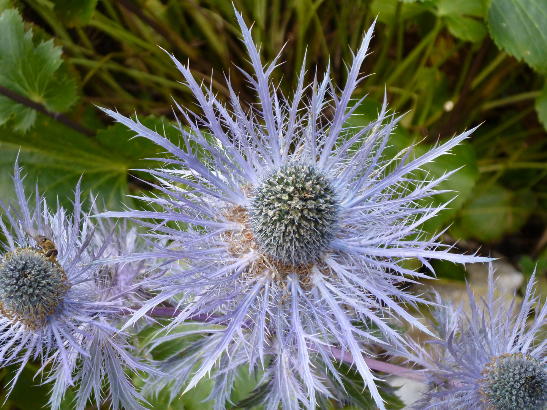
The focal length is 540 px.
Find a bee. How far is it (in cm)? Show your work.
Pixel: (43, 240)
Opposite edges: (25, 224), (56, 256)
Size in pixels = sqrt((56 - 25)^2 + (256 - 224)^2) = 45 px
True size ≈ 1.2 cm
Depth = focal length * true size / size in pixels = 540 * 1.2 / 45 = 14.4 cm
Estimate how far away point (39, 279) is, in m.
0.142
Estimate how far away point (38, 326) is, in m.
0.145
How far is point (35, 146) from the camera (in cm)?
20.1
